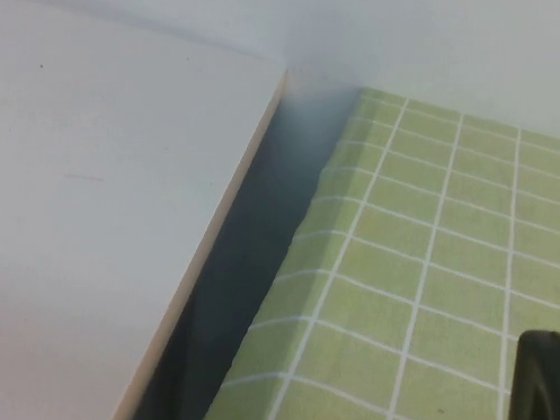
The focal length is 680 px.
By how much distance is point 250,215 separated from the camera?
28.28 inches

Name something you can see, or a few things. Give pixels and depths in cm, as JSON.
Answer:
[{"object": "white board", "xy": [81, 212], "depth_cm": 41.7}]

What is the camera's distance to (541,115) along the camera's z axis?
22.09 inches

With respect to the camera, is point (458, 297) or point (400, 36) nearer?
point (458, 297)

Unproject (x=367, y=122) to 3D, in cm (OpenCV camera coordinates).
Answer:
(6.9, -6.9, 53.2)

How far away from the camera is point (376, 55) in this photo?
0.58 m

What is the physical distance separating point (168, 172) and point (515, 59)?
0.959 ft

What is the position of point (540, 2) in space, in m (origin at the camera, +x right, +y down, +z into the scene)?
(0.198, -0.158, 0.516)

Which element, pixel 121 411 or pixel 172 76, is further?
pixel 172 76

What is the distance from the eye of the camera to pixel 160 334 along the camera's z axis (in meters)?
0.35

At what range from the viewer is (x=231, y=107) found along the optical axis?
0.56 metres

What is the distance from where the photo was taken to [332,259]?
383 mm

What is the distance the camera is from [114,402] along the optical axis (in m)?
0.31

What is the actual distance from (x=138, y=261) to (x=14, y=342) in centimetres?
8.3

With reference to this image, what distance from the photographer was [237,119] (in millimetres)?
543

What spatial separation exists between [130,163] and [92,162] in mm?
24

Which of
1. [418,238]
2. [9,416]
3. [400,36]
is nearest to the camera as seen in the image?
[9,416]

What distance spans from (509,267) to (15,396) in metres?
0.28
